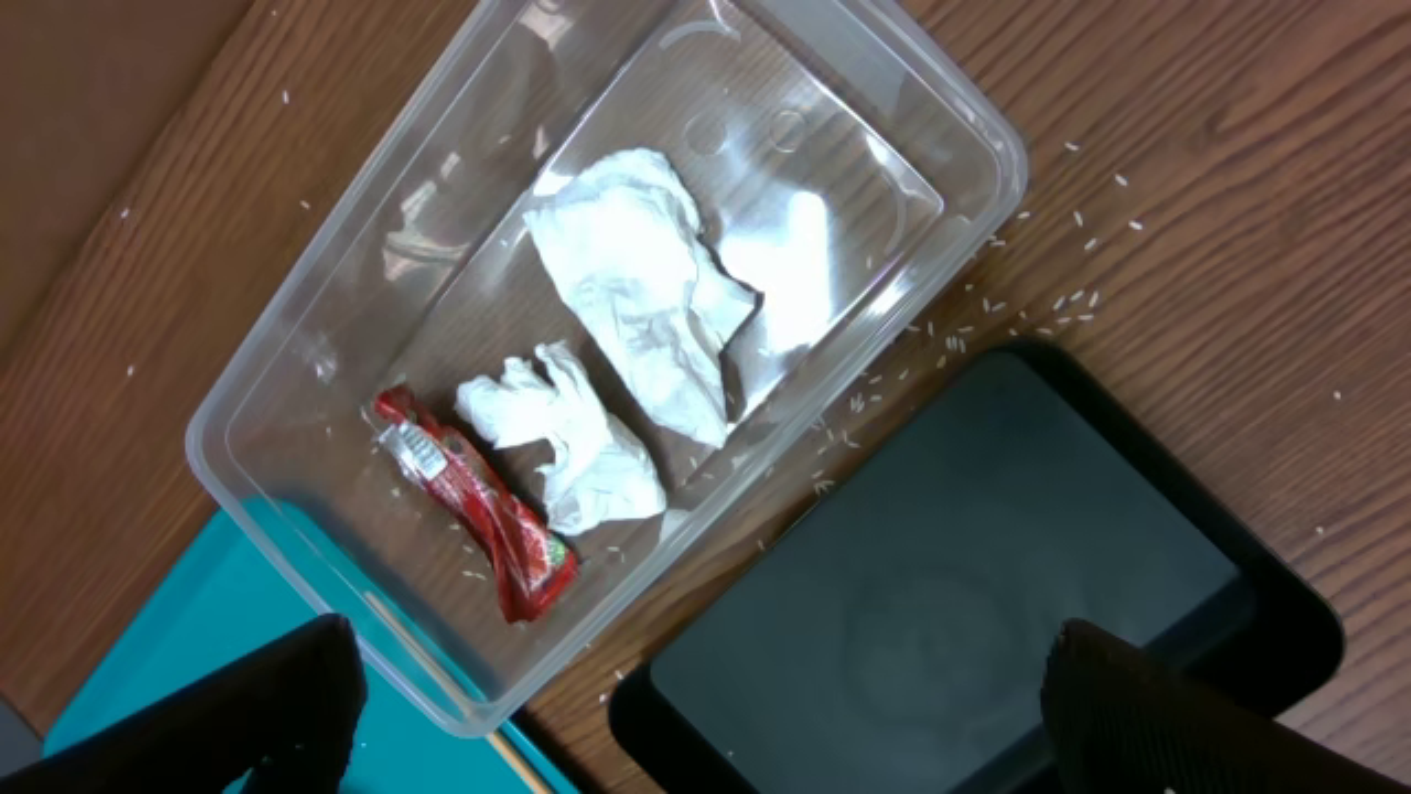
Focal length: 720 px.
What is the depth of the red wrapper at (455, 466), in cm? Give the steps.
True size ≈ 13.6 cm
Edge pixels: (398, 386), (551, 602)
Size in the image = √((551 − 398)² + (602 − 386)²) = 265 px
Depth = focal length × true size / size in the image = 720 × 13.6 / 265 = 37.0 cm
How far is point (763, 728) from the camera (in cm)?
36.9
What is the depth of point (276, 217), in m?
0.396
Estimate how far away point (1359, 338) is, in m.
0.293
